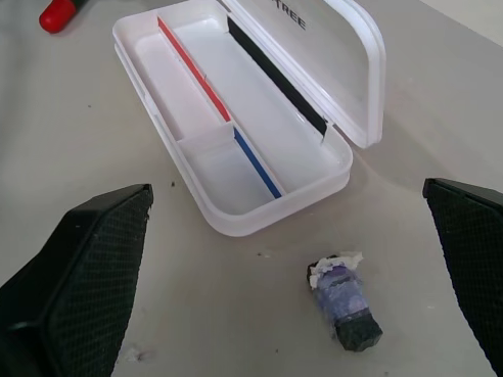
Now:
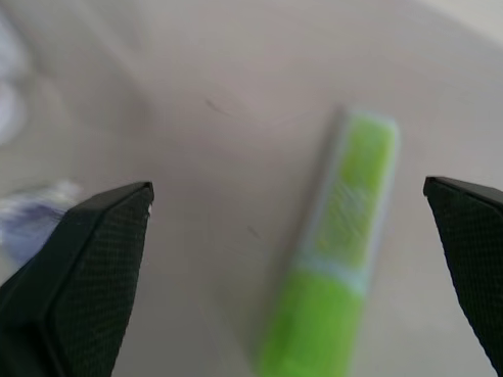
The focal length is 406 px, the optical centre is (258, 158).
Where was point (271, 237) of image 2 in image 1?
hidden
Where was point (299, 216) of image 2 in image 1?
out of view
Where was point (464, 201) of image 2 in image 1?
on the gripper
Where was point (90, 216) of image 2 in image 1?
on the gripper
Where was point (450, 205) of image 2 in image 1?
on the gripper
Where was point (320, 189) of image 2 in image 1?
out of view
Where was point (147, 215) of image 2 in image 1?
on the gripper
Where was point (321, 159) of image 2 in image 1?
out of view
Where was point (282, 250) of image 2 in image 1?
out of view
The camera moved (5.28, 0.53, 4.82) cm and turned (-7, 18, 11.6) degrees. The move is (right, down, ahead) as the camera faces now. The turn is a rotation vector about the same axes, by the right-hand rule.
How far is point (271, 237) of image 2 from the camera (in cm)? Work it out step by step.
Match in image 1: hidden, so can't triangulate
Depth ~ 16.3 cm
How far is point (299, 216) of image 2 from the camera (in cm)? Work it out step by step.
Match in image 1: out of view, so can't triangulate
Depth ~ 17.0 cm
